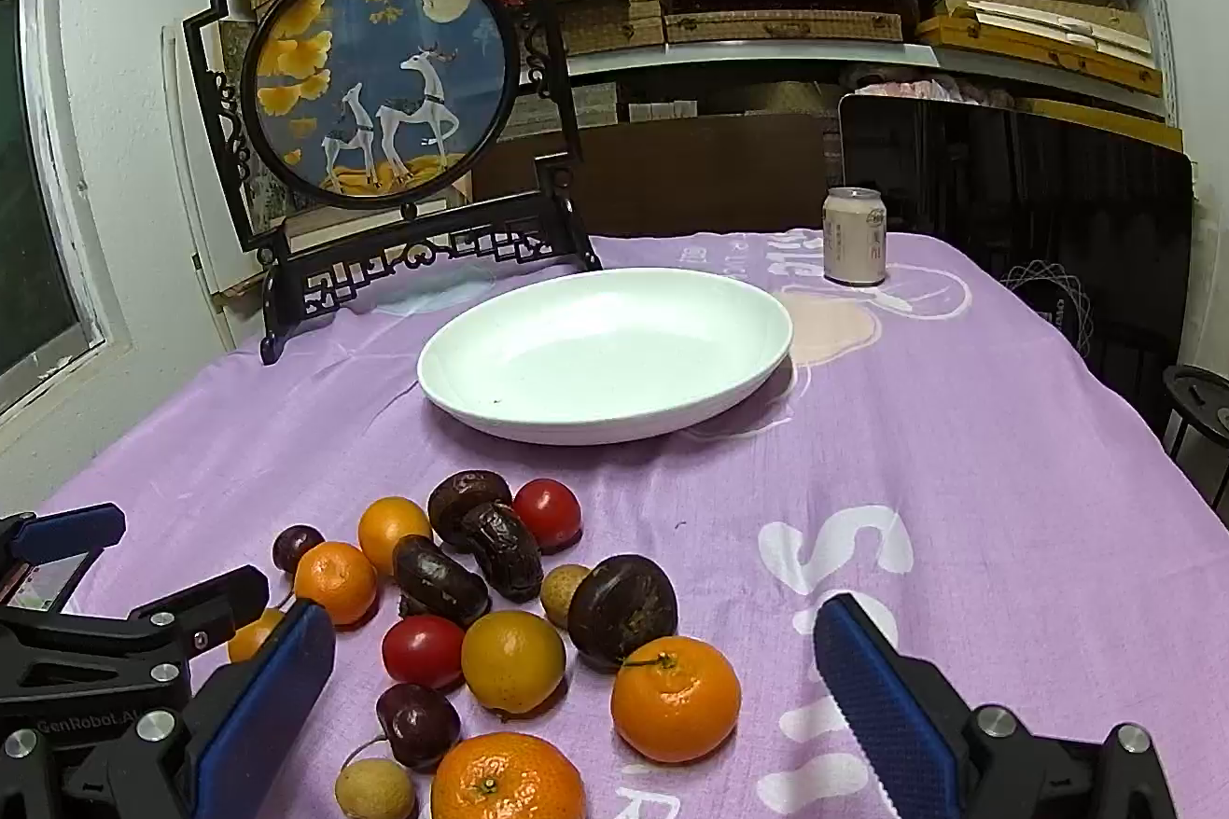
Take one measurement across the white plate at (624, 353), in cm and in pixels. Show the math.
Physical span ≈ 24.5 cm
Edges: (418, 378), (792, 335)
Span in pixels = √((792 - 418)² + (378 - 335)²) = 376 px
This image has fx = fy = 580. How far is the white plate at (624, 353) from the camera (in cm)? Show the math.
Distance from the camera = focal length · physical span / span in pixels = 580 · 24.5 / 376 = 37.8 cm
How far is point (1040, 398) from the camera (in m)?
0.277
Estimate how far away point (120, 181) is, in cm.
96.9
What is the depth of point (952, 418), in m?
0.285
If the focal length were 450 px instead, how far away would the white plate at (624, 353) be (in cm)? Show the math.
Distance from the camera = focal length · physical span / span in pixels = 450 · 24.5 / 376 = 29.3 cm
